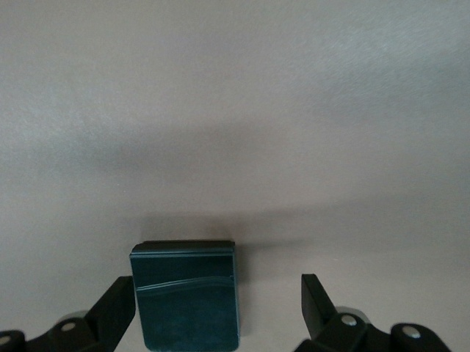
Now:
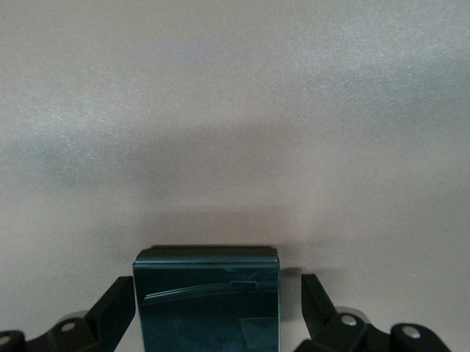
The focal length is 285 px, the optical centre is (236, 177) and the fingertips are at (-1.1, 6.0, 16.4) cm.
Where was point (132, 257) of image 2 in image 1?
[128, 251]
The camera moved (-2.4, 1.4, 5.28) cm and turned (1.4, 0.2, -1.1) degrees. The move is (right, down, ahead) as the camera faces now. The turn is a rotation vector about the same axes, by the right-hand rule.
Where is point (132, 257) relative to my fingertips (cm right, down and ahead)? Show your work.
Same point in image 1: (128, 251)
Lens distortion: small
With the camera's turn undone = (128, 251) rotated by (-1.4, -0.2, 1.1) degrees = (125, 256)
Shift in x = 125 − 132 = -7 px, too small to triangulate
Estimated depth ≈ 15.5 cm
Right of the camera = (x − centre x) × depth ÷ focal length = (132 − 236) × 15.5 ÷ 285 = -5.7 cm
Down from the camera = (y − centre y) × depth ÷ focal length = (257 − 177) × 15.5 ÷ 285 = 4.4 cm
Offset = (right, down, depth) − fingertips = (-5.7, 4.4, 15.5) − (-1.1, 6.0, 16.4) = (-4.6, -1.6, -0.9) cm
Between the fingers? maybe
